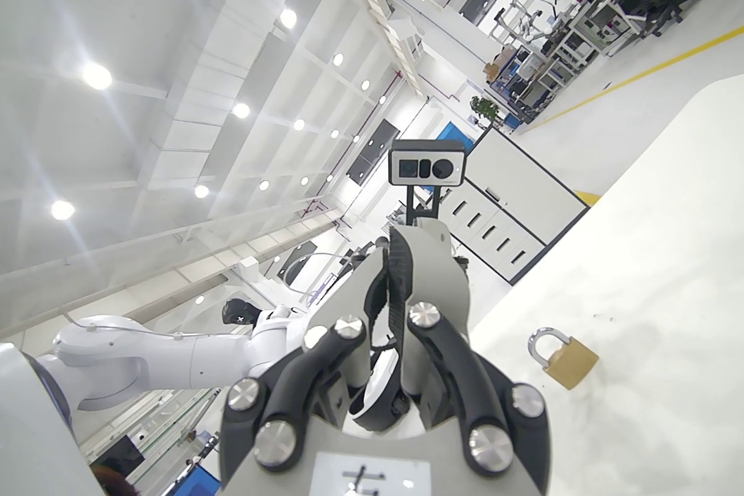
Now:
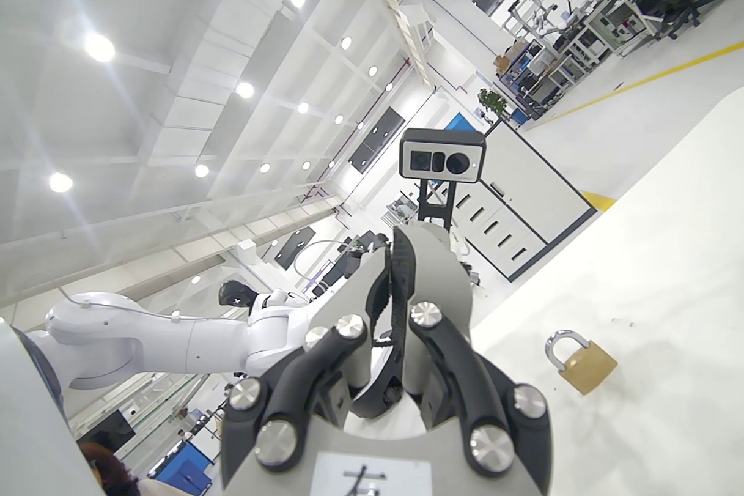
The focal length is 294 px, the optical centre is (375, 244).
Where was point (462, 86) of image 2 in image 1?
[454, 95]
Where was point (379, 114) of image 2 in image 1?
[374, 127]
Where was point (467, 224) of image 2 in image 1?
[465, 230]
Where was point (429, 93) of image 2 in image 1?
[422, 104]
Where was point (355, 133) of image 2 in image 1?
[351, 146]
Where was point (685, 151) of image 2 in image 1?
[661, 146]
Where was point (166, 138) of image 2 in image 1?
[165, 161]
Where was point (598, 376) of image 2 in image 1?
[581, 371]
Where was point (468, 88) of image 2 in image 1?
[460, 96]
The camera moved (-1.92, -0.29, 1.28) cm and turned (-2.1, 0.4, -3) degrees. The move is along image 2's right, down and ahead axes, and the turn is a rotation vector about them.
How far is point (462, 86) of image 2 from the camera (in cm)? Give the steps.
Match in image 1: (454, 95)
Lens distortion: small
Corrected for the turn = (454, 95) rotated by (2.1, -0.4, 3) degrees = (461, 86)
Disparity in x = 461 - 462 = -1 px, too small to triangulate
Depth ≈ 602.0 cm
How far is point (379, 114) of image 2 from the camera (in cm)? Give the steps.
Match in image 1: (374, 127)
Lens distortion: small
Corrected for the turn = (374, 127) rotated by (2.1, -0.4, 3) degrees = (378, 114)
Disparity in x = 378 - 379 = -1 px, too small to triangulate
Depth ≈ 636.2 cm
